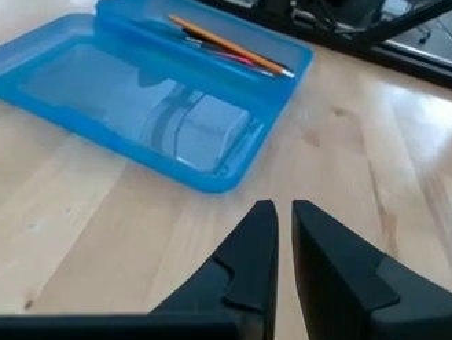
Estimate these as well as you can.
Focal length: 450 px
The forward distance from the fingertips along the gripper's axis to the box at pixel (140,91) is 28.2 cm.
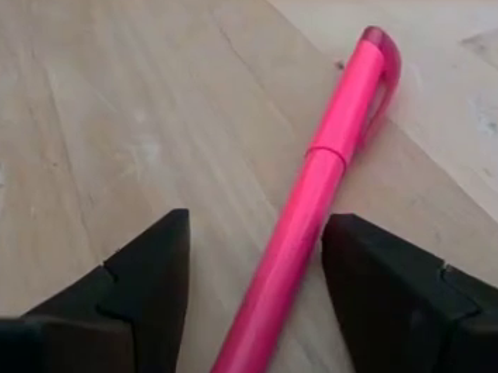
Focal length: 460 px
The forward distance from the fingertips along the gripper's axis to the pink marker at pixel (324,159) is 0.7 cm.
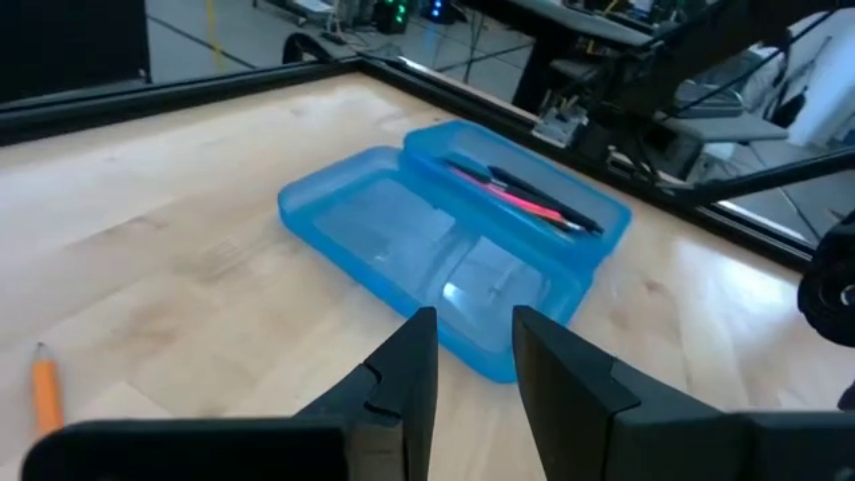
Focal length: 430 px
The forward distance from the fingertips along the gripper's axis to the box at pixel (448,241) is 24.1 cm.
